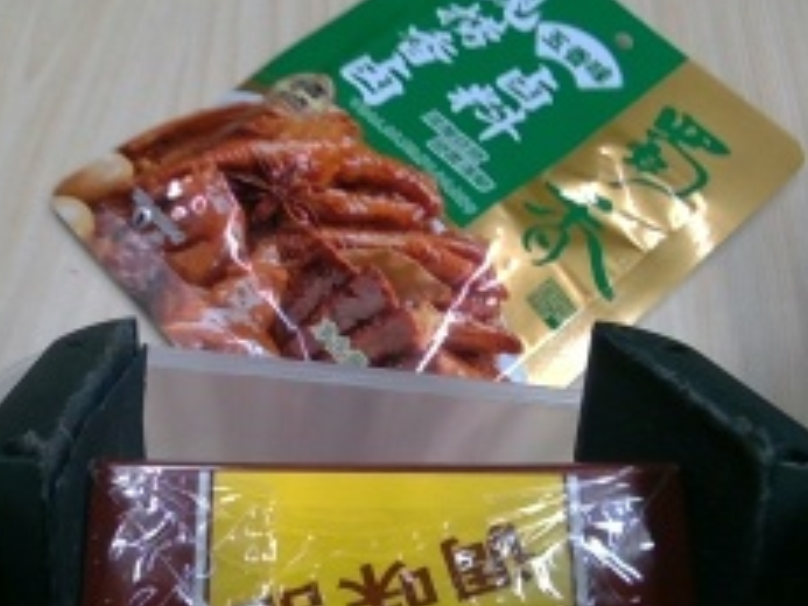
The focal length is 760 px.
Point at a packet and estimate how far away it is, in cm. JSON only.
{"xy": [295, 583], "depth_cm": 7.3}
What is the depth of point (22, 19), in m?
0.29
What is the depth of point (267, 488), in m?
0.08
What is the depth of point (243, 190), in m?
0.25
